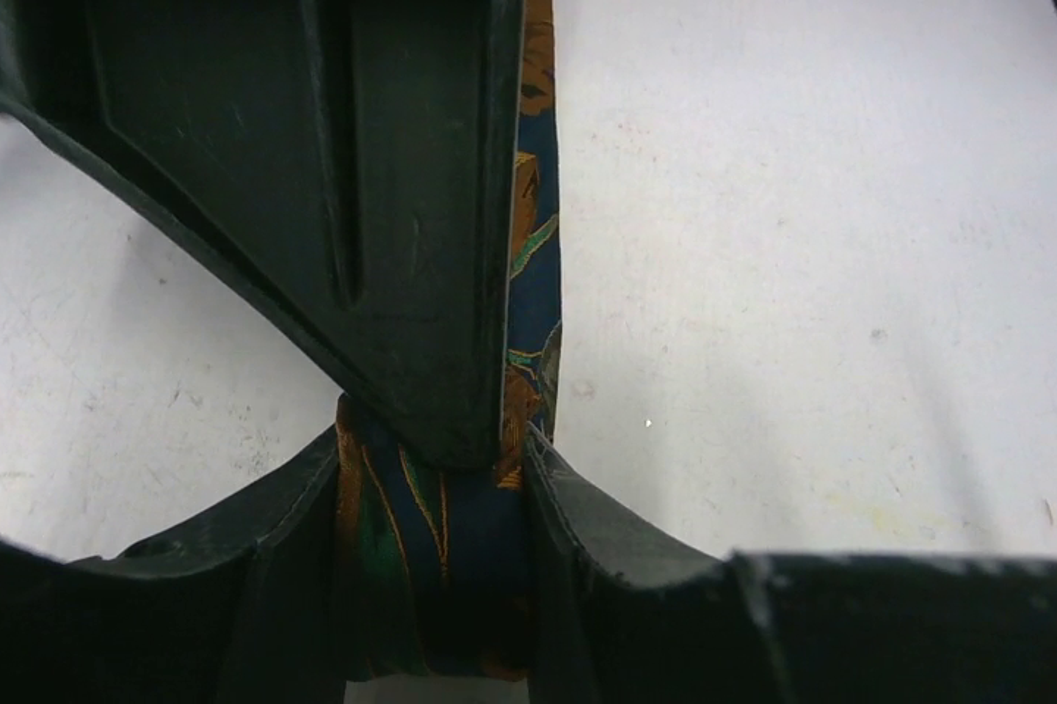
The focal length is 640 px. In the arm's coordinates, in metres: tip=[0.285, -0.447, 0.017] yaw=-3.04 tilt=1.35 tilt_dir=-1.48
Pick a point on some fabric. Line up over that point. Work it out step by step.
Fabric: at (432, 616)
Going straight down, the gripper lands at: (440, 432)
Offset right in the picture: about -0.001 m
Offset up in the picture: about -0.042 m
Picture right, in the arm's axes = (cos(yaw), sin(yaw)) = (cos(-3.04), sin(-3.04)) = (-0.995, -0.101)
Picture up, in the arm's axes = (-sin(yaw), cos(yaw)) = (0.101, -0.995)
Move = offset right * picture right + offset up * picture up = -0.001 * (-0.995, -0.101) + (-0.042) * (0.101, -0.995) = (-0.003, 0.042) m
New position = tip + move = (0.285, -0.447) + (-0.003, 0.042) = (0.282, -0.405) m
Length of the move = sqrt((-0.003)^2 + 0.042^2) = 0.042 m
Lined up already (within 0.02 m)? 0.042 >= 0.02, so no
